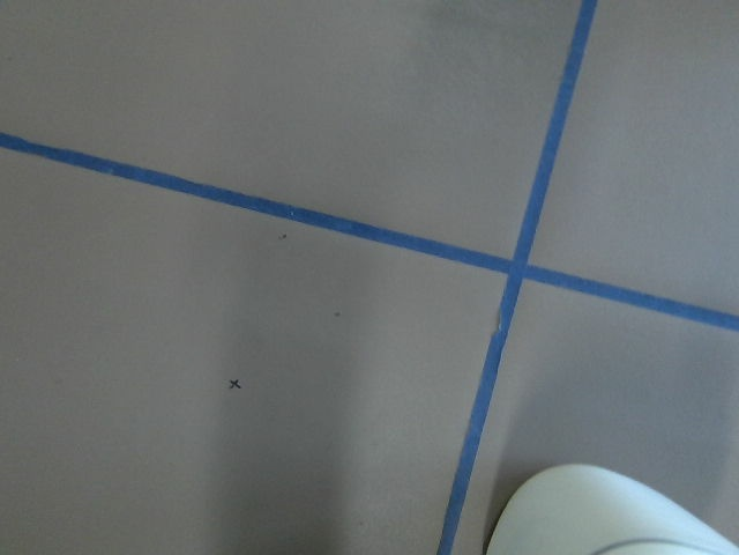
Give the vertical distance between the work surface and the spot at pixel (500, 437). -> 0 mm
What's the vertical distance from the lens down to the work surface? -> 360 mm
